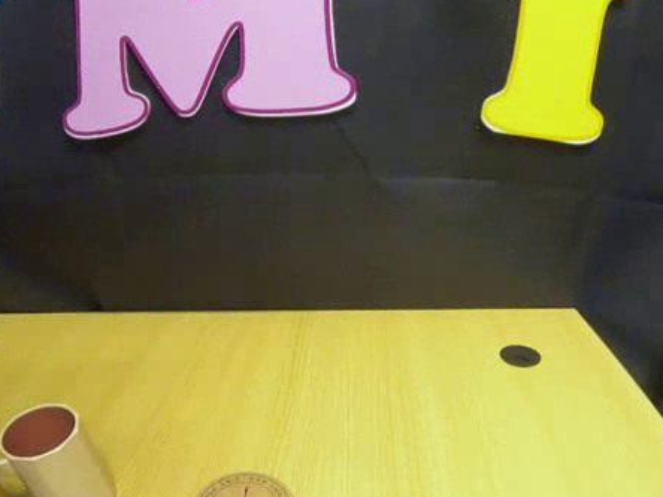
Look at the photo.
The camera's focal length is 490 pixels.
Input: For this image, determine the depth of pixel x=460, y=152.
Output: 56.3 cm
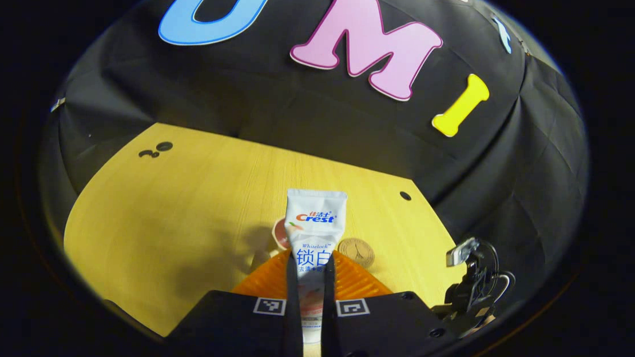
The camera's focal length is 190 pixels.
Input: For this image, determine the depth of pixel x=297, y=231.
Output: 12.3 cm
